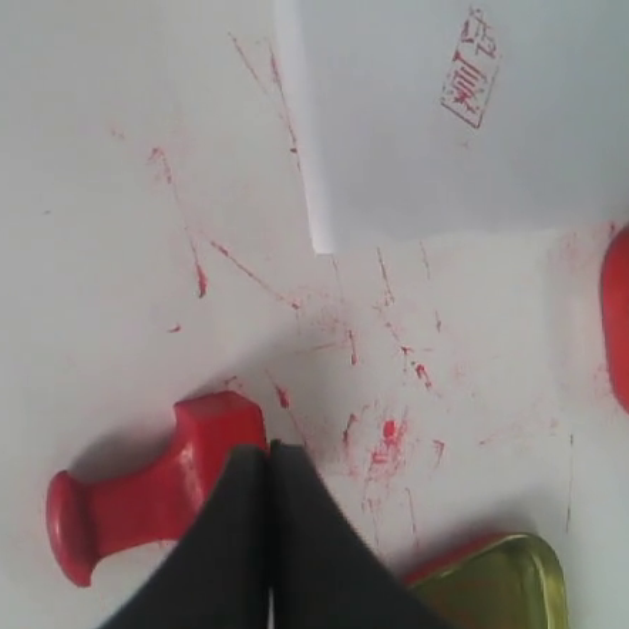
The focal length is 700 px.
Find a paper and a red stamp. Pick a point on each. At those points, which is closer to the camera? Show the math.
Paper: pixel (474, 128), depth ~ 23.0 cm
Red stamp: pixel (138, 491), depth ~ 16.9 cm
Depths: 16.9 < 23.0
Closer: red stamp
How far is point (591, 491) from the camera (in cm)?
26.8
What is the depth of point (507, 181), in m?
0.239
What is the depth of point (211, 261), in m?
0.188
